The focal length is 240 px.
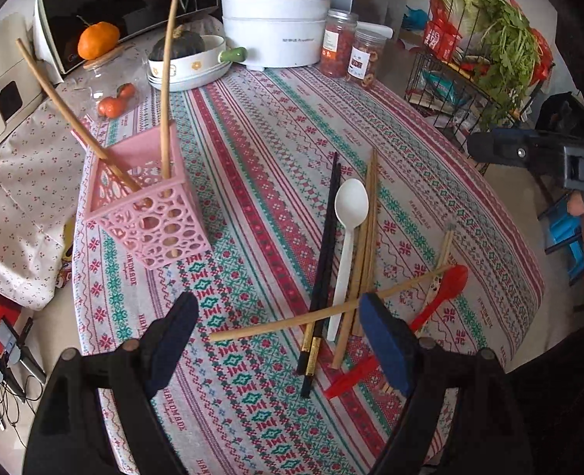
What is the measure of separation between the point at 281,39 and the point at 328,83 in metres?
0.12

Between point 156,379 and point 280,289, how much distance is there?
0.15m

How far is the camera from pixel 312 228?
23.2 cm

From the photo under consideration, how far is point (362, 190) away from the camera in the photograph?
23.9 cm

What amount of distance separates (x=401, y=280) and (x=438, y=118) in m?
0.49

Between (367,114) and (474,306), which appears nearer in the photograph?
(474,306)

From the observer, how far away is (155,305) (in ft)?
0.60

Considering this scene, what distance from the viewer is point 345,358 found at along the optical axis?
0.576 ft

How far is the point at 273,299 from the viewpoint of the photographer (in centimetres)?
19.7

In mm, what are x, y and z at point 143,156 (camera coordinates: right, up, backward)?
(-124, 68, -164)

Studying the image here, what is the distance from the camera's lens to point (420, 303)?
0.20 metres

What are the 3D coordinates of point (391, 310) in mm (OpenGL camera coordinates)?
(91, -66, -197)

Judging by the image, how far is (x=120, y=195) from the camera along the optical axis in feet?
0.56

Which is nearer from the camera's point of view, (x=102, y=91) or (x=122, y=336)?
(x=122, y=336)

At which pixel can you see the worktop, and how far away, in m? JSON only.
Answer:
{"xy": [248, 206], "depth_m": 0.239}

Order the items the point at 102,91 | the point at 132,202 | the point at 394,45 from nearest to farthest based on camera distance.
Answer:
the point at 132,202 → the point at 102,91 → the point at 394,45

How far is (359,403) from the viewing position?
156 millimetres

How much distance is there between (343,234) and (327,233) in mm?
18
